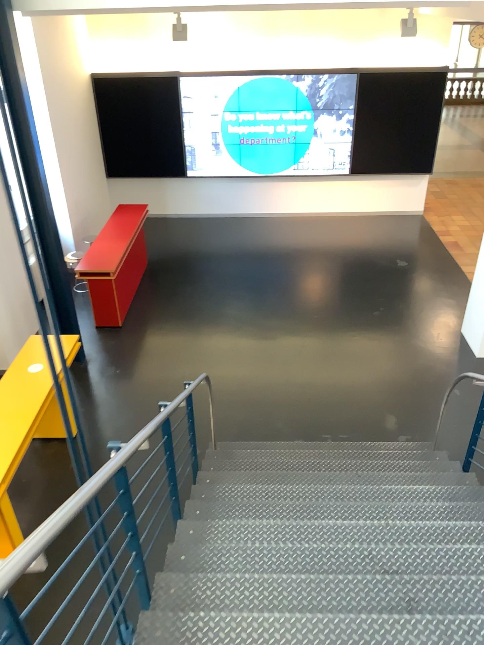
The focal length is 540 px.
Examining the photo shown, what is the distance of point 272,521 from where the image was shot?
3.25m

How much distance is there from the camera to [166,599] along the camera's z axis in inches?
91.8

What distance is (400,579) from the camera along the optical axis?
2.55 metres

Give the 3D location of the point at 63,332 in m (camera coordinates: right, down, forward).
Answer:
(-0.53, 0.05, 1.61)

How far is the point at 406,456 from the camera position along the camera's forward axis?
15.2 ft

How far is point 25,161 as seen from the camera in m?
1.40

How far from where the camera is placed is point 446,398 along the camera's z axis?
4.66m

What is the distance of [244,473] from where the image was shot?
13.8 feet

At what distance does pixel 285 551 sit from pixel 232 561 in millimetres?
302

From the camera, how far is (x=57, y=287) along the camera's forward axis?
1.57 meters

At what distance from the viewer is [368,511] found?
11.1 feet

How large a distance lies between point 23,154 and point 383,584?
2350mm

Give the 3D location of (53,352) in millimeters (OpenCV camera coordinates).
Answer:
(-571, 113, 1631)

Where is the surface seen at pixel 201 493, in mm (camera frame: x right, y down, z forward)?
(-273, 1241, 3736)
